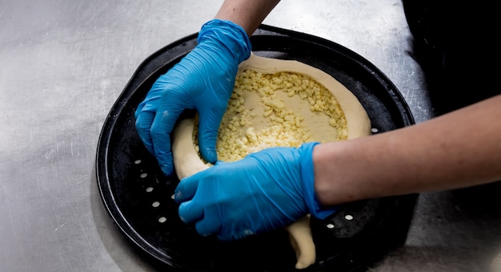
the blue latex glove at x=251, y=194 depth (from camera) = 659 mm.
straight-line distance pixel x=226, y=71 to the blue latex glove at x=251, y=194 = 195 mm.
nearer item, pixel x=382, y=152 vs pixel x=161, y=200 = Pixel x=382, y=152.
